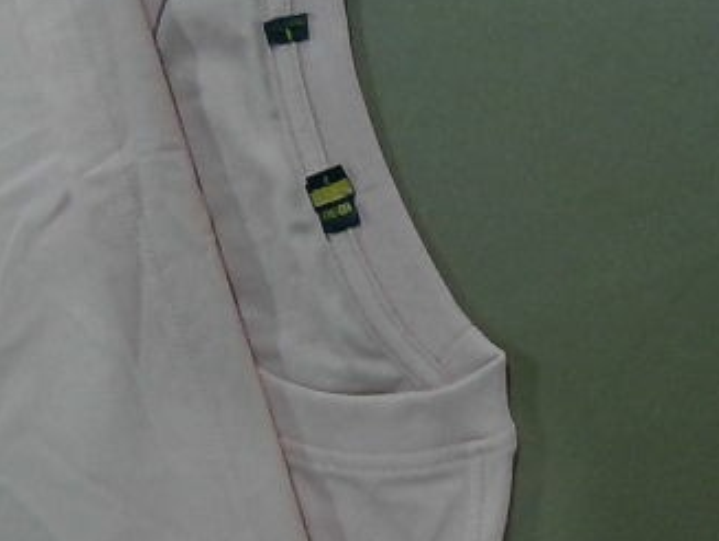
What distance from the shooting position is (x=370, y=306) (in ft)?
0.926

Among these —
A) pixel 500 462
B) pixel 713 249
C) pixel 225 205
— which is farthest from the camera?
pixel 225 205

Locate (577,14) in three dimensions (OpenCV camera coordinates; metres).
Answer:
(0.057, -0.067, 0.259)

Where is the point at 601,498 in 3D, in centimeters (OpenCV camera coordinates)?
(6.3, 5.9, 26.2)

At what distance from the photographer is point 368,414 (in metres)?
0.283

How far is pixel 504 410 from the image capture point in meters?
0.269

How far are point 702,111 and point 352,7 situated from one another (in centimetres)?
10.0

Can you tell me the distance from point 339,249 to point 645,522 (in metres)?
0.109

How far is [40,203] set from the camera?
0.318 m

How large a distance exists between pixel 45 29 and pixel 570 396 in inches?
7.48

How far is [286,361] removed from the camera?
293mm

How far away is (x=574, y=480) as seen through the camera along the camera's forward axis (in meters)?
0.265

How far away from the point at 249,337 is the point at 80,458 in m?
0.067

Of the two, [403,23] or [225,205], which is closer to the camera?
[403,23]

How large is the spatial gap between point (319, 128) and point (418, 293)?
5.4 cm

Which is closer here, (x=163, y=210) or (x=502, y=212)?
(x=502, y=212)

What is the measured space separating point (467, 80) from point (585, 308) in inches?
2.71

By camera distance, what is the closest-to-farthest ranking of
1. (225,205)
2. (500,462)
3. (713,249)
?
1. (713,249)
2. (500,462)
3. (225,205)

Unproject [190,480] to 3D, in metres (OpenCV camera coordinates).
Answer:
(-0.048, 0.061, 0.303)

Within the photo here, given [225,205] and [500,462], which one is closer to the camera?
[500,462]

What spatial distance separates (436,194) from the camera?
0.902 ft

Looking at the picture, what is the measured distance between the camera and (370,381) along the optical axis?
0.931 feet

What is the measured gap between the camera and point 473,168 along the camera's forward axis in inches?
10.66
